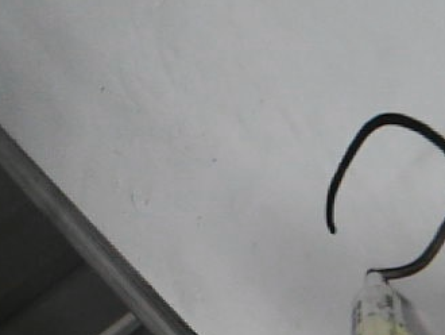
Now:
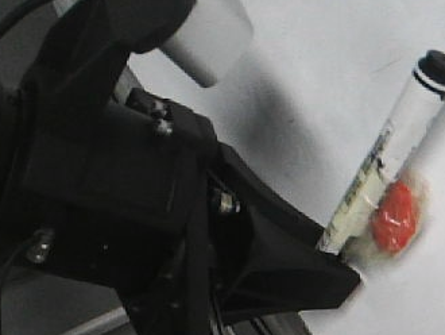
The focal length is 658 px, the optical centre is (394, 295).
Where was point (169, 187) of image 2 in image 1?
moved
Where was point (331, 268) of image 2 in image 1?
moved
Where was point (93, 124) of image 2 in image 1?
moved
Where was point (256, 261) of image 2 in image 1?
moved
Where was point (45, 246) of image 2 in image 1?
moved
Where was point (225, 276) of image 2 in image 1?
moved
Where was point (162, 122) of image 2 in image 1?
moved
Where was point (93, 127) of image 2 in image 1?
moved
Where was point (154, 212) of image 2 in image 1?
moved
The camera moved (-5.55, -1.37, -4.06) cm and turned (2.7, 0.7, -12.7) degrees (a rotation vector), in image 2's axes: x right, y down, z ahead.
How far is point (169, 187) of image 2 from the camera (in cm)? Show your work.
In image 1: it moved, so can't triangulate
Depth by eye ≈ 21.9 cm
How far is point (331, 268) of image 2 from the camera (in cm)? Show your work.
In image 1: it moved, so can't triangulate
Depth by eye ≈ 28.0 cm
